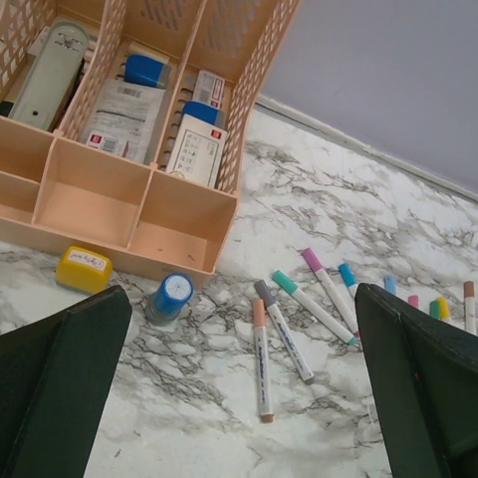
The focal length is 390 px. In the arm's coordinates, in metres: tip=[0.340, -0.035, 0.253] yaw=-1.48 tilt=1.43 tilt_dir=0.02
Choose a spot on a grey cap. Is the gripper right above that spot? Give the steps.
Grey cap: at (262, 289)
Where the gripper would land: (132, 397)
Error right in the picture ≈ 0.120 m
Error up in the picture ≈ 0.121 m
Picture right, in the arm's axes = (cos(yaw), sin(yaw)) = (cos(-1.48), sin(-1.48)) = (0.091, -0.996)
Picture up, in the arm's axes = (-sin(yaw), cos(yaw)) = (0.996, 0.091)
Move = error right * picture right + error up * picture up = 0.120 * (0.091, -0.996) + 0.121 * (0.996, 0.091) = (0.131, -0.109) m
New position = tip + move = (0.340, -0.035) + (0.131, -0.109) = (0.471, -0.144) m
Length of the move = sqrt(0.131^2 + (-0.109)^2) = 0.170 m
Lined up (within 0.02 m)? 0.170 >= 0.02, so no
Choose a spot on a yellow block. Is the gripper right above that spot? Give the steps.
Yellow block: at (83, 269)
Where the gripper would land: (132, 397)
Error right in the picture ≈ -0.061 m
Error up in the picture ≈ 0.088 m
Picture right, in the arm's axes = (cos(yaw), sin(yaw)) = (cos(-1.48), sin(-1.48)) = (0.091, -0.996)
Picture up, in the arm's axes = (-sin(yaw), cos(yaw)) = (0.996, 0.091)
Move = error right * picture right + error up * picture up = -0.061 * (0.091, -0.996) + 0.088 * (0.996, 0.091) = (0.082, 0.069) m
New position = tip + move = (0.340, -0.035) + (0.082, 0.069) = (0.422, 0.034) m
Length of the move = sqrt(0.082^2 + 0.069^2) = 0.107 m
Lined up (within 0.02 m)? 0.107 >= 0.02, so no
